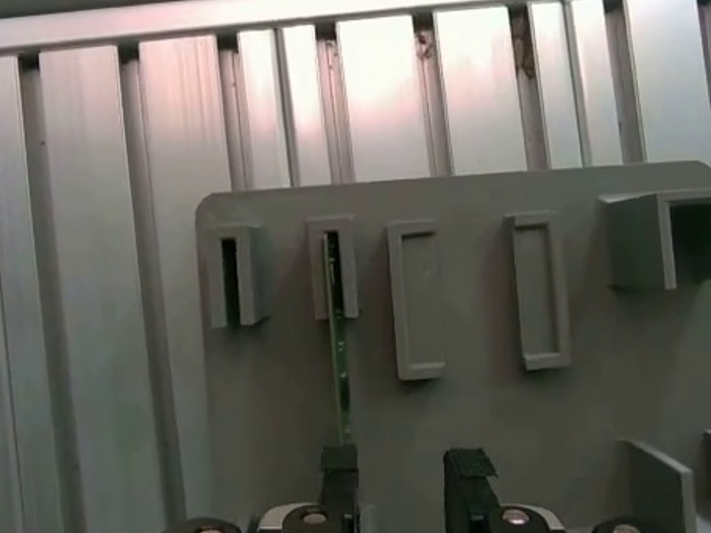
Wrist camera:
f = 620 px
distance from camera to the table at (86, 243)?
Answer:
The table at (86, 243) lies at roughly 24.4 cm from the camera.
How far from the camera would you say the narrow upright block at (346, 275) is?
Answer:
Looking through the camera, the narrow upright block at (346, 275) is about 21.6 cm away.
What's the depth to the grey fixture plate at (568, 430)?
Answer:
In this image, the depth of the grey fixture plate at (568, 430) is roughly 24.1 cm.
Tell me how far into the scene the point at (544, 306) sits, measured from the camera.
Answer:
The distance between the lens and the point at (544, 306) is 23.1 cm.
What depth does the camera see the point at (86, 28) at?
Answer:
By my estimate, the point at (86, 28) is 24.2 cm from the camera.
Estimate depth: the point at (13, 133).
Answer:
Looking through the camera, the point at (13, 133) is about 24.3 cm away.
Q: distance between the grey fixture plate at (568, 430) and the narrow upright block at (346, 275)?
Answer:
The distance separating the grey fixture plate at (568, 430) and the narrow upright block at (346, 275) is roughly 10.8 cm.
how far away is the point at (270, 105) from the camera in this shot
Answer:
By my estimate, the point at (270, 105) is 24.5 cm from the camera.
